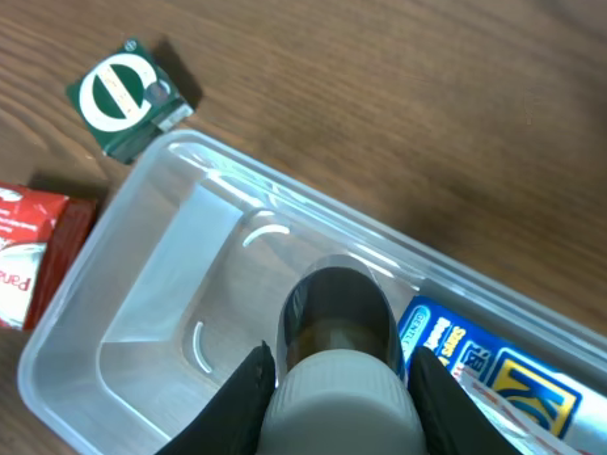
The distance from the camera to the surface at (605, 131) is 24 cm.
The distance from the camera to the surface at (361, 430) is 7 cm.
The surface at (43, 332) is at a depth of 19 cm.
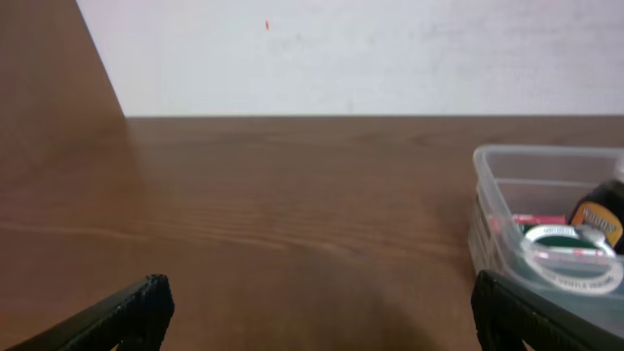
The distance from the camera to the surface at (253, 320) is 26 cm.
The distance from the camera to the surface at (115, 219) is 39 cm.
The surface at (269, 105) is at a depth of 63 cm.
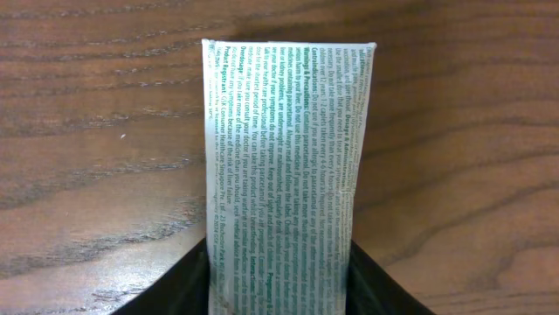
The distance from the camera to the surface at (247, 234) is 8 cm.
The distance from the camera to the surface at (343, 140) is 8 cm.
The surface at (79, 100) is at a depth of 10 cm.
